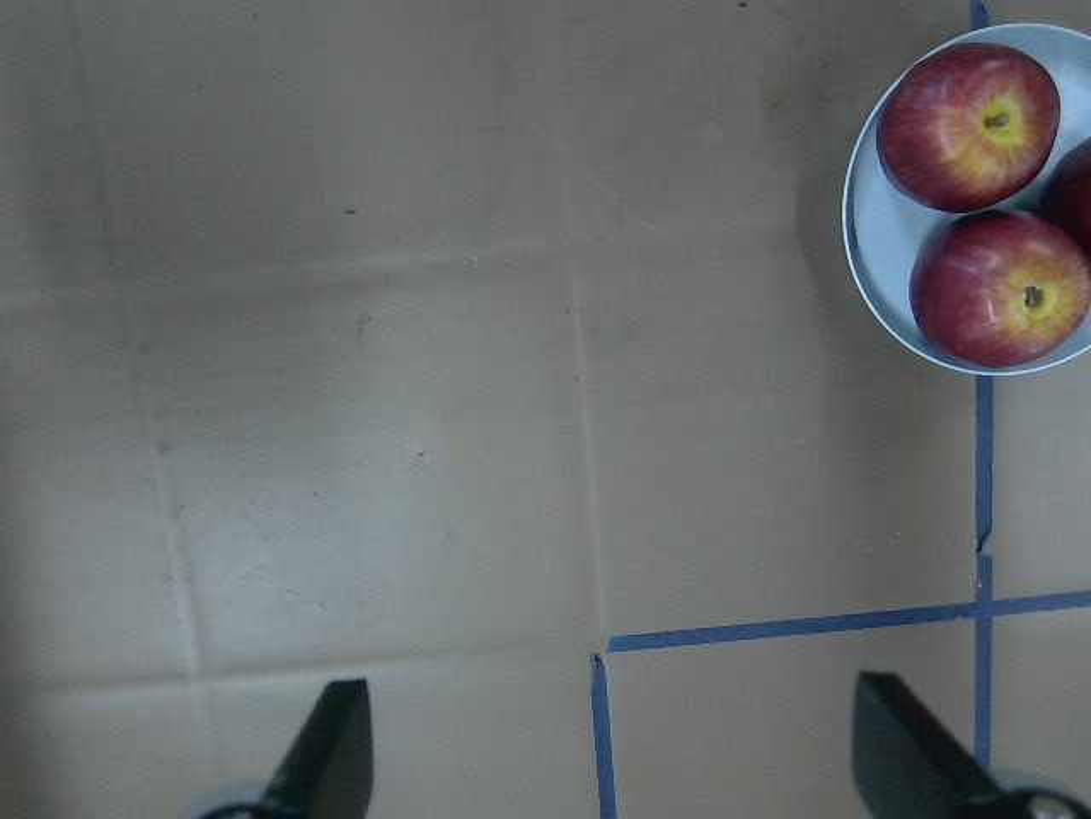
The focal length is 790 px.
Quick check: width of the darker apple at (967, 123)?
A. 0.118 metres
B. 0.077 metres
B
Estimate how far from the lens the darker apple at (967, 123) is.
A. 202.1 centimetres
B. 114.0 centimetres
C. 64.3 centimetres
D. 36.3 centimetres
D
